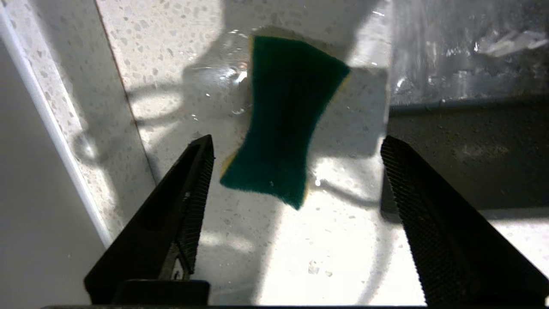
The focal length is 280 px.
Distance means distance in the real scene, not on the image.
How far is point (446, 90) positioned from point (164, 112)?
0.357 metres

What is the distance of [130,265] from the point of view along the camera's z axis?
0.068 m

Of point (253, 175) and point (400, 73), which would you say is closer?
point (253, 175)

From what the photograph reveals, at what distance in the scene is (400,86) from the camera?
36.7 cm

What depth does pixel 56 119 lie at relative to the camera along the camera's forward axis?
5.37 inches

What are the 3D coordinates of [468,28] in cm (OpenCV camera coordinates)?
(24.1, -16.0, 34.4)

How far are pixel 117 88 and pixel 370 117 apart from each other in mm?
158

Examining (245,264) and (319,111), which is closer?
(319,111)

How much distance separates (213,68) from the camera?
0.168m

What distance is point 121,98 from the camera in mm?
169

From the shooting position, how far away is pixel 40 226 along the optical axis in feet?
0.429

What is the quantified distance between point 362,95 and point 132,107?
0.147 m

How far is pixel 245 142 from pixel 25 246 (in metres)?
0.115

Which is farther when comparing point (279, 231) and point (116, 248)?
point (279, 231)

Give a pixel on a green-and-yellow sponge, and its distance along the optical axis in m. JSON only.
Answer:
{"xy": [283, 119], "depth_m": 0.161}

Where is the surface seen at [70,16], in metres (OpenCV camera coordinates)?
(-0.100, -0.068, 0.136)

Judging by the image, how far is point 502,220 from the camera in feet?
0.664

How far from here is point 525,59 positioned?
35.5 centimetres
